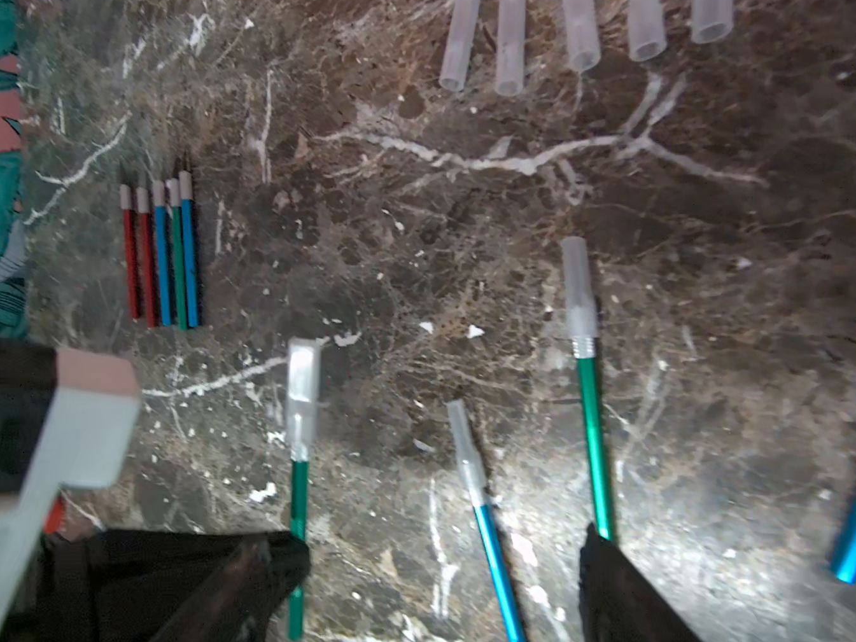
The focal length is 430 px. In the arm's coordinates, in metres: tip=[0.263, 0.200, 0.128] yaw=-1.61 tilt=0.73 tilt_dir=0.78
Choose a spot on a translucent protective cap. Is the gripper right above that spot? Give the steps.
Translucent protective cap: at (471, 469)
Going straight down, the gripper lands at: (565, 434)
Gap right in the picture: about -0.041 m
Gap up in the picture: about -0.020 m
Picture right, in the arm's axes = (cos(yaw), sin(yaw)) = (cos(-1.61), sin(-1.61)) = (-0.039, -0.999)
Picture up, in the arm's axes = (-sin(yaw), cos(yaw)) = (0.999, -0.039)
Move = gap right * picture right + gap up * picture up = -0.041 * (-0.039, -0.999) + (-0.020) * (0.999, -0.039) = (-0.018, 0.042) m
Goal = tip + move = (0.263, 0.200) + (-0.018, 0.042) = (0.245, 0.242) m
Length of the move = sqrt((-0.018)^2 + 0.042^2) = 0.046 m
Lined up (within 0.02 m)? 0.046 >= 0.02, so no
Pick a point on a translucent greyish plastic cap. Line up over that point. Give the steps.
Translucent greyish plastic cap: at (577, 281)
Going straight down, the gripper lands at: (565, 434)
Gap right in the picture: about 0.009 m
Gap up in the picture: about 0.063 m
Picture right, in the arm's axes = (cos(yaw), sin(yaw)) = (cos(-1.61), sin(-1.61)) = (-0.039, -0.999)
Picture up, in the arm's axes = (-sin(yaw), cos(yaw)) = (0.999, -0.039)
Move = gap right * picture right + gap up * picture up = 0.009 * (-0.039, -0.999) + 0.063 * (0.999, -0.039) = (0.063, -0.011) m
Goal = tip + move = (0.263, 0.200) + (0.063, -0.011) = (0.326, 0.189) m
Length of the move = sqrt(0.063^2 + (-0.011)^2) = 0.064 m
Lined up before the move (within 0.02 m)? 0.064 >= 0.02, so no
